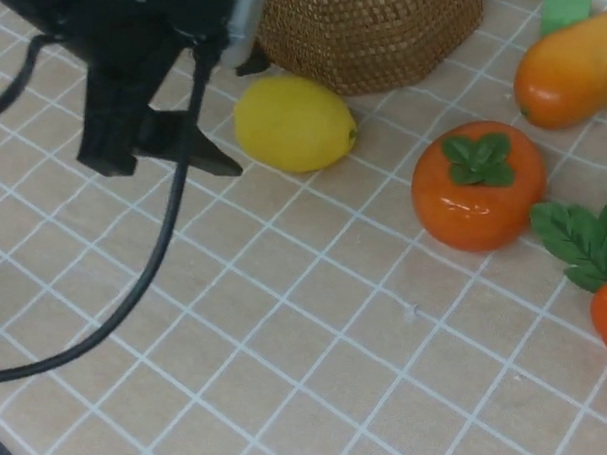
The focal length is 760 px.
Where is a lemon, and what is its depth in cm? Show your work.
Location: (295, 125)
Edge pixels: (237, 102), (352, 147)
Size in pixels = sqrt((352 - 237)^2 + (147 - 102)^2) = 123 px
Actual size ≈ 8.5 cm
Depth = focal length * actual size / size in pixels = 760 * 8.5 / 123 = 52.5 cm
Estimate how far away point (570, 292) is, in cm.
46.8
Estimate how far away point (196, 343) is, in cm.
47.7
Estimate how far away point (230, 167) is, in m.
0.45
